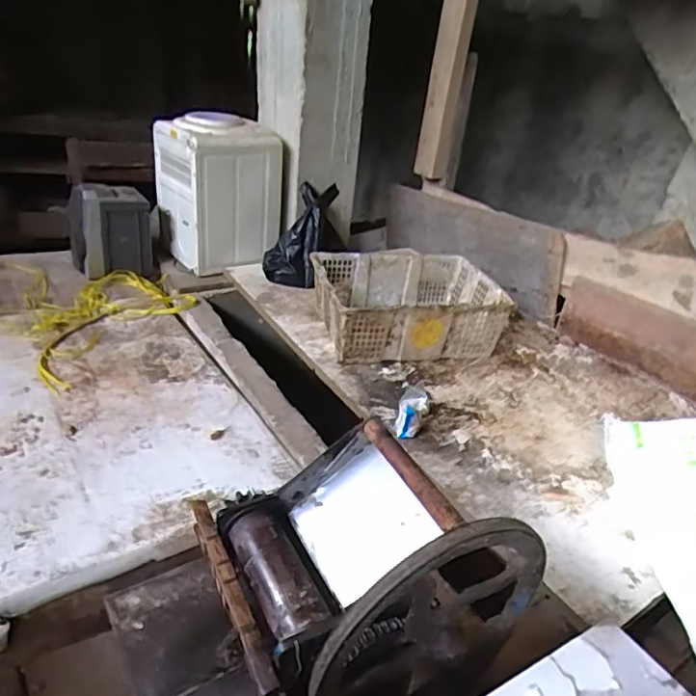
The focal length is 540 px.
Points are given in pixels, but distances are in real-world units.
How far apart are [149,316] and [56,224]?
1363 mm

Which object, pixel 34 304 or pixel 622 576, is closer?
pixel 622 576

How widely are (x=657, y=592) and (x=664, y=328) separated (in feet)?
2.54

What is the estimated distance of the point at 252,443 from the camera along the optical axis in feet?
3.58

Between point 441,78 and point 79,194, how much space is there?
1.24 meters

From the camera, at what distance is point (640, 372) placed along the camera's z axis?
1459 mm

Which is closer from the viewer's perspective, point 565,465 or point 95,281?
point 565,465

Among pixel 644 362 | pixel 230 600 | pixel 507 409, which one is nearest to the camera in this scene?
pixel 230 600

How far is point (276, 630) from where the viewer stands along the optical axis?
0.50 meters

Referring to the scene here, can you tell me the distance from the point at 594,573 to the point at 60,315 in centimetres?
134.4

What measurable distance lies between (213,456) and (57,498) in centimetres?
27.2

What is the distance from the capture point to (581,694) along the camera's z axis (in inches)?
18.60

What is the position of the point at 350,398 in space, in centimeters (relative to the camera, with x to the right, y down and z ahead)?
(0.5, 11.4, 121.9)

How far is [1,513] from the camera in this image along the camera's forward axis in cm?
84.9

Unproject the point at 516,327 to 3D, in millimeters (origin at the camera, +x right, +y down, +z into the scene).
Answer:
(509, -63, 1631)

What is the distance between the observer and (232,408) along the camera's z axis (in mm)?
1195

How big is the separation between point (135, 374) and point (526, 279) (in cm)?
122.7

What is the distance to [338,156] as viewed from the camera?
1.86m

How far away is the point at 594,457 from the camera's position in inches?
44.05

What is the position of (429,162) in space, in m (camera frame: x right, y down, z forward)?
(0.301, -0.686, 1.995)

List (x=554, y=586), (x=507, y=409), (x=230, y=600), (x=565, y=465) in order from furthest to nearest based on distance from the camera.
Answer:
(x=507, y=409)
(x=565, y=465)
(x=554, y=586)
(x=230, y=600)

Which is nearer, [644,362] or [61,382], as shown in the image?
[61,382]

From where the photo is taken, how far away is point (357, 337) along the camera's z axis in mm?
1296
